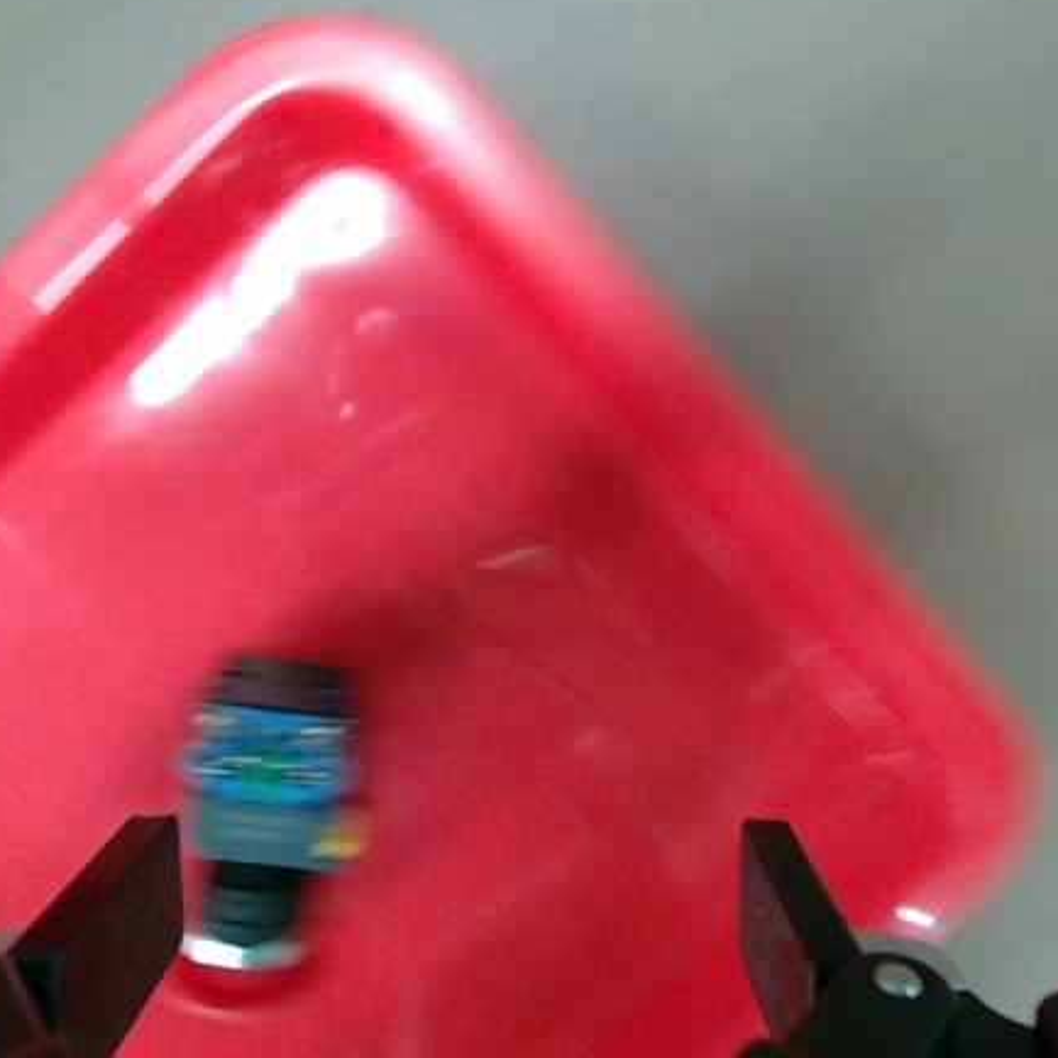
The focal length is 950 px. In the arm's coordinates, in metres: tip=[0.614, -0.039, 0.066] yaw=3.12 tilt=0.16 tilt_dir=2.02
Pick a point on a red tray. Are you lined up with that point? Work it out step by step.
Red tray: pixel (316, 387)
Where the gripper would land: (459, 664)
Error right in the picture ≈ -0.031 m
Error up in the picture ≈ 0.069 m
Picture right, in the arm's axes = (cos(yaw), sin(yaw)) = (cos(3.12), sin(3.12)) = (-1.000, 0.022)
Picture up, in the arm's axes = (-sin(yaw), cos(yaw)) = (-0.022, -1.000)
Move = error right * picture right + error up * picture up = -0.031 * (-1.000, 0.022) + 0.069 * (-0.022, -1.000) = (0.029, -0.070) m
New position = tip + move = (0.614, -0.039) + (0.029, -0.070) = (0.643, -0.109) m
Length of the move = sqrt(0.029^2 + (-0.070)^2) = 0.076 m
Lined up (within 0.02 m)? 0.076 >= 0.02, so no
